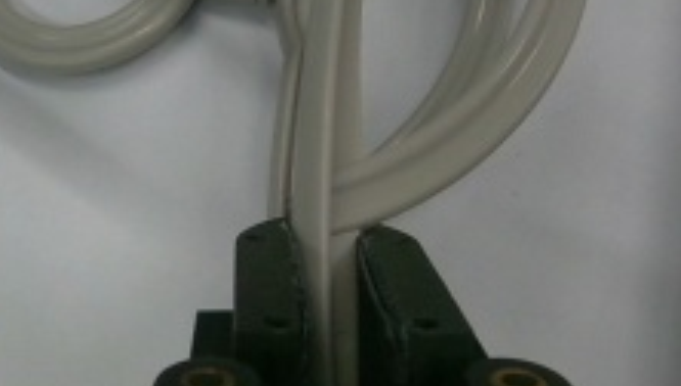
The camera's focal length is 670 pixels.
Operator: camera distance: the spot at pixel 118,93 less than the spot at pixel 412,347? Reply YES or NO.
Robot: NO
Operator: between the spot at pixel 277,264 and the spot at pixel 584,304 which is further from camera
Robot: spot at pixel 584,304
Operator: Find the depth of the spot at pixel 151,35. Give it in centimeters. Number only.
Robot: 15.6
